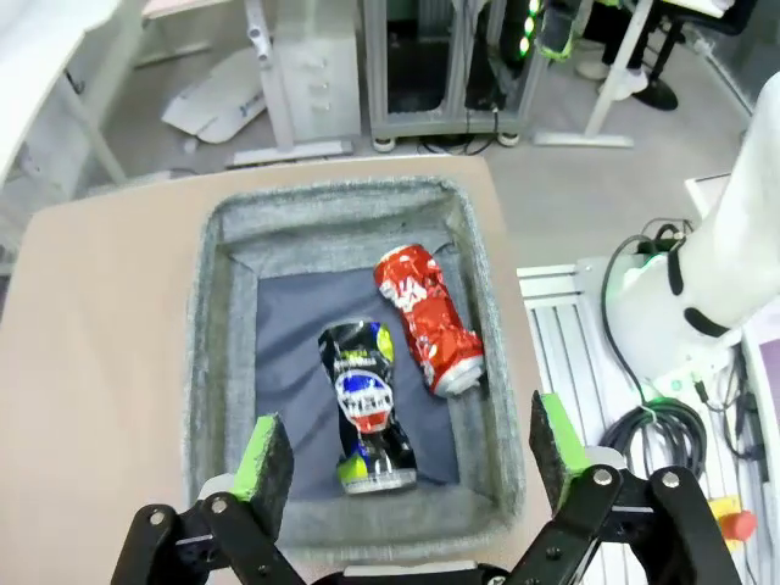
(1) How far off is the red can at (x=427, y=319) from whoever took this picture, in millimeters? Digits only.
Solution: 345
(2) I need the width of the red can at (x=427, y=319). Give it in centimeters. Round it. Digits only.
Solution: 4
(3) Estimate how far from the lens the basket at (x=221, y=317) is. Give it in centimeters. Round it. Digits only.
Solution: 36
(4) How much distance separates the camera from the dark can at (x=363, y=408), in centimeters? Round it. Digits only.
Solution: 30
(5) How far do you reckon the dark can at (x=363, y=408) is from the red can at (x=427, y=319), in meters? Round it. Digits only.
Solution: 0.09
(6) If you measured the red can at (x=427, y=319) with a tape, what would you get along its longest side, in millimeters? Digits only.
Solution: 129
